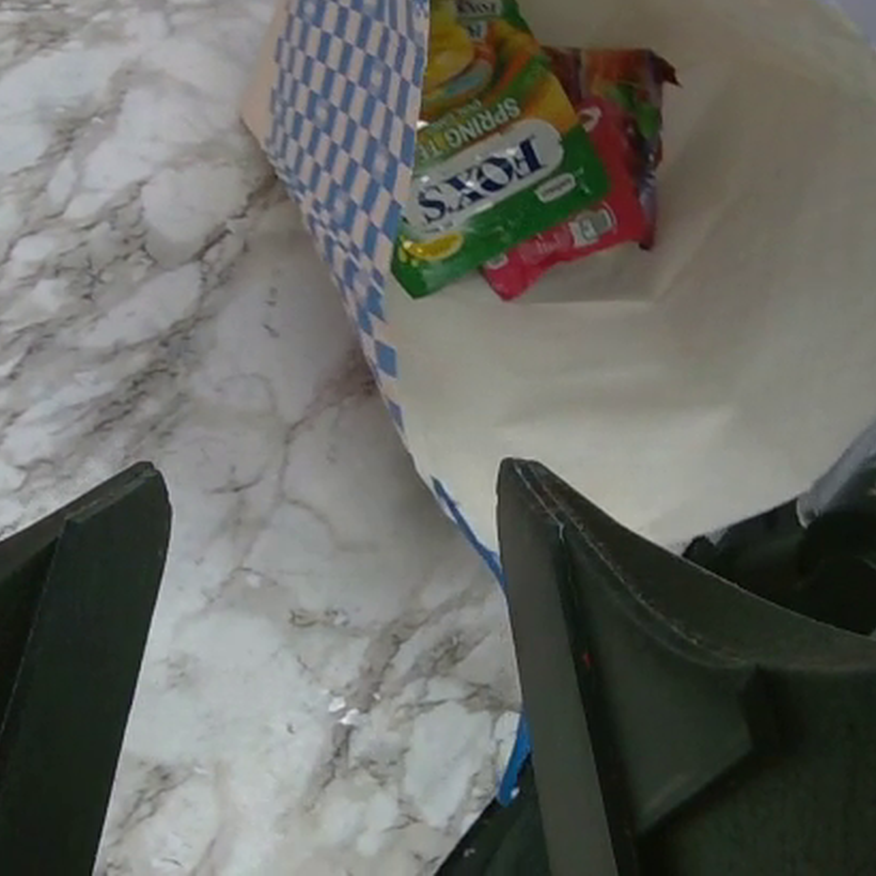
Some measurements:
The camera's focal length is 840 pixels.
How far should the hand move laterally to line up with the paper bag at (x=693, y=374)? 18.7 cm to the right
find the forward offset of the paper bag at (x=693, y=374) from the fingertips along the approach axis 21.2 cm
